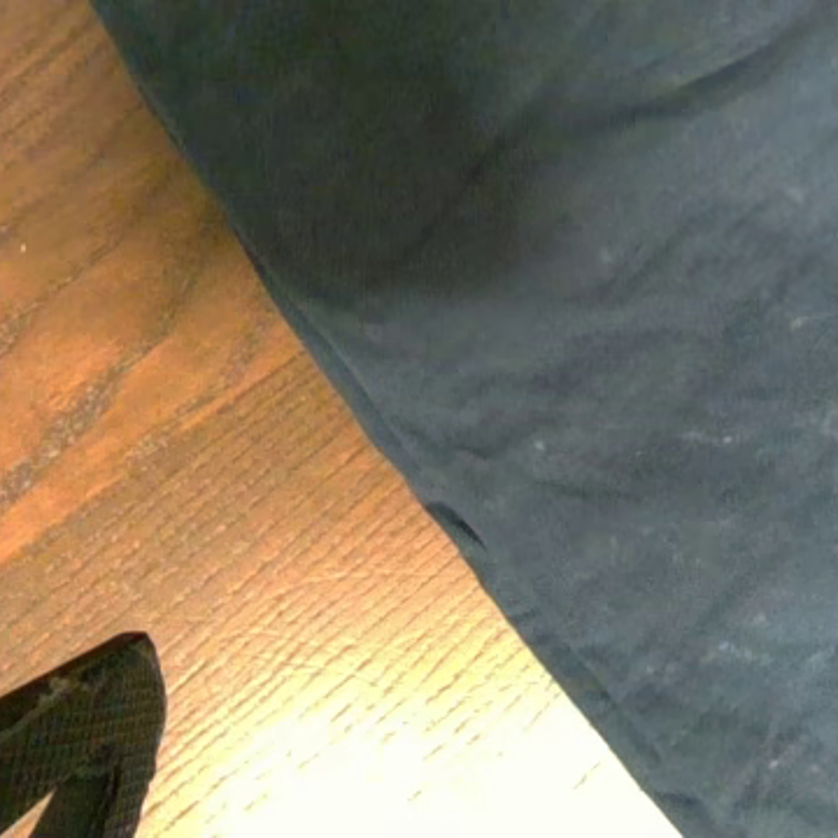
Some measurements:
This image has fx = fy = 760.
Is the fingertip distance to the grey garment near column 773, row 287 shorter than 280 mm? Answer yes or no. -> Yes.
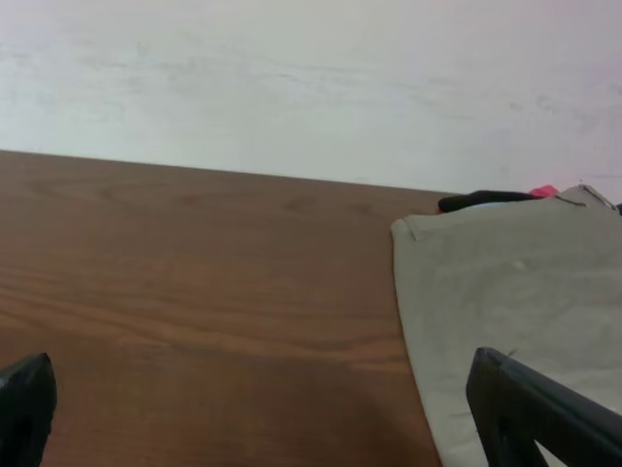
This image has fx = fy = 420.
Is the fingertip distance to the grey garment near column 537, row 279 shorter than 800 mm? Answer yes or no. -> Yes.
